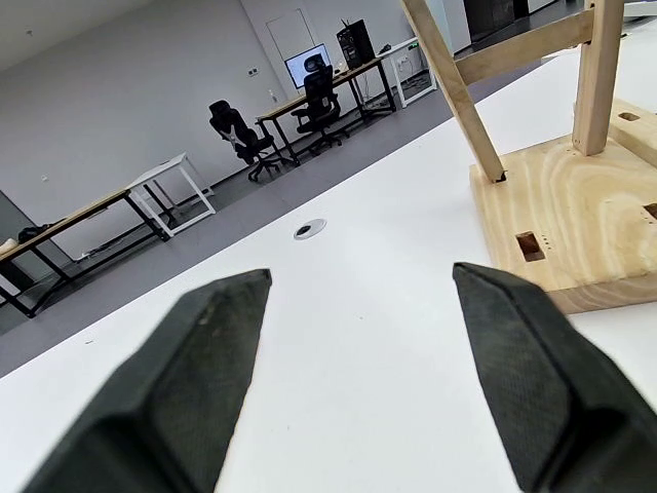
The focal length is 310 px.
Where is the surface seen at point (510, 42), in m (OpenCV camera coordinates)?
(0.136, -0.183, 0.258)

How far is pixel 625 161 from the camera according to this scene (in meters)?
0.258

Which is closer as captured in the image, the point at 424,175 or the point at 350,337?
the point at 350,337

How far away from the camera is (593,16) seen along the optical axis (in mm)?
231

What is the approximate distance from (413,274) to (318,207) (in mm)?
279

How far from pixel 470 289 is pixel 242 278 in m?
0.062

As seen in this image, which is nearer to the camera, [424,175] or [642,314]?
[642,314]

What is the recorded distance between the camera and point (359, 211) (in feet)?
1.525

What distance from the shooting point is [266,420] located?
234 millimetres

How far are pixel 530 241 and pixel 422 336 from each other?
4.17 inches

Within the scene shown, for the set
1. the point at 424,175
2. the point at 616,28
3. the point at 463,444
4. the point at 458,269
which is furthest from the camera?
the point at 424,175

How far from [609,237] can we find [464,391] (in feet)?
0.454

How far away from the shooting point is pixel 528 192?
27.6cm

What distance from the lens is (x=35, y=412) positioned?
35.9 cm

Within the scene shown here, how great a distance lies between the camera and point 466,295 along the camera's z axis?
0.088m

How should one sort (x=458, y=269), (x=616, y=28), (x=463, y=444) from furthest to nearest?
(x=616, y=28), (x=463, y=444), (x=458, y=269)

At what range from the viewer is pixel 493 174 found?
1.001 ft

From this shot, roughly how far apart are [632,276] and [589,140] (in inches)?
6.35

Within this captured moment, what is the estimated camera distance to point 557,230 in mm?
228

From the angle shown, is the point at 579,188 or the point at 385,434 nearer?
the point at 385,434

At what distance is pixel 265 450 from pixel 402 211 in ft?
1.025

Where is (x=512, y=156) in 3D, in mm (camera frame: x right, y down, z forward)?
(178, -114, 335)

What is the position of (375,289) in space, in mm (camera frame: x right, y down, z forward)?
(29, 26, 309)
